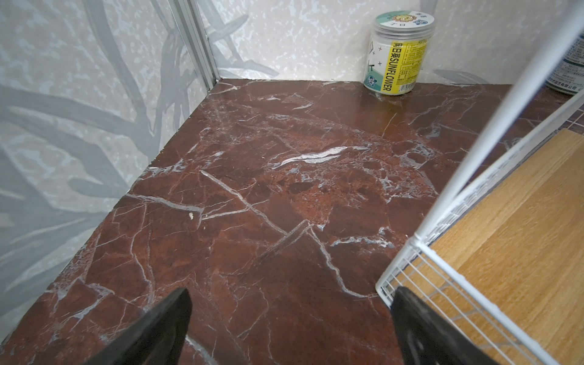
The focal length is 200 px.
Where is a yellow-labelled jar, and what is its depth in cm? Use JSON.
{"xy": [402, 31], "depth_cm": 26.9}
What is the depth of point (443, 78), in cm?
36.1
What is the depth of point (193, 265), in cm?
18.6
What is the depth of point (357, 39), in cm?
34.9
